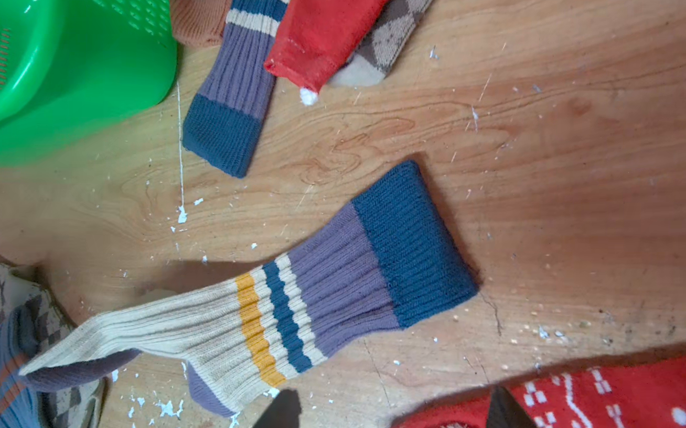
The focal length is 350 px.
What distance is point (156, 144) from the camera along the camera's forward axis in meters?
0.334

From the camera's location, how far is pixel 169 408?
0.286 m

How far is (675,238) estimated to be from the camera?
121 millimetres

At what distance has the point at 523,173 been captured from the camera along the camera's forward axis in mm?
157

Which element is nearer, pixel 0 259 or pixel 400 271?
pixel 400 271

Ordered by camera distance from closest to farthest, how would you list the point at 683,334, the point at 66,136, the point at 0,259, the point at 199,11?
the point at 683,334
the point at 199,11
the point at 66,136
the point at 0,259

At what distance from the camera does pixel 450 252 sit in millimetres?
170

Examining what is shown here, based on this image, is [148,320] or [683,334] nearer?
[683,334]

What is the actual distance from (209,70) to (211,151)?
0.243ft

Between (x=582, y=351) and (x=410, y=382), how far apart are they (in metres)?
0.084

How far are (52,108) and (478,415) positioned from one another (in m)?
0.348

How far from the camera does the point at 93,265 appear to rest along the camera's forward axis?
370 millimetres

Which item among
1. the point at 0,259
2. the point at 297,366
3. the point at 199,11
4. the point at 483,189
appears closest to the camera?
the point at 483,189

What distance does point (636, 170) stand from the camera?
0.429ft

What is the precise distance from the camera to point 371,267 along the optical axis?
0.638 feet

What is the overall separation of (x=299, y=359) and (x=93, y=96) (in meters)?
0.238

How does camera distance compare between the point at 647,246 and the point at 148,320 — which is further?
the point at 148,320

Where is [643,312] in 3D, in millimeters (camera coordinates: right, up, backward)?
(121, -37, -126)

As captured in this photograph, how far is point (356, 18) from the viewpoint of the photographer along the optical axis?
19.6cm

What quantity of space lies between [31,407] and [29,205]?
8.33 inches

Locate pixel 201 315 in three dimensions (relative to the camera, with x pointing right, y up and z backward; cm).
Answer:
(-8.9, -6.1, -24.6)

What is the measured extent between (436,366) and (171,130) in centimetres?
27.8

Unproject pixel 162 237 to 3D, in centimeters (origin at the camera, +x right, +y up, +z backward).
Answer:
(-14.3, -1.8, -31.4)
